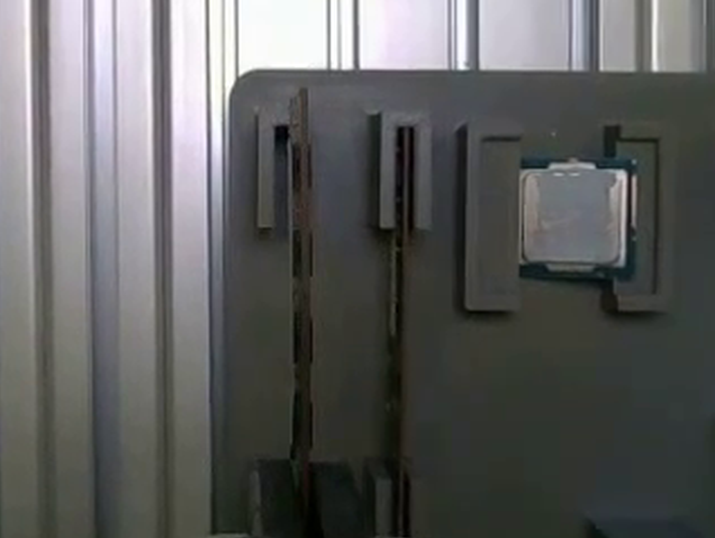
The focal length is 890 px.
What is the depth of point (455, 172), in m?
0.28
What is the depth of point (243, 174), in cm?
28.1
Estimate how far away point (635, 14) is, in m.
0.28
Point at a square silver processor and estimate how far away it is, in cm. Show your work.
Location: (574, 203)
Endpoints: (575, 163), (575, 271)
Apparent span = 271 - 163 = 108 px
Real span: about 3.3 cm
Distance = focal length * real span / apparent span = 890 * 3.3 / 108 = 27.2 cm
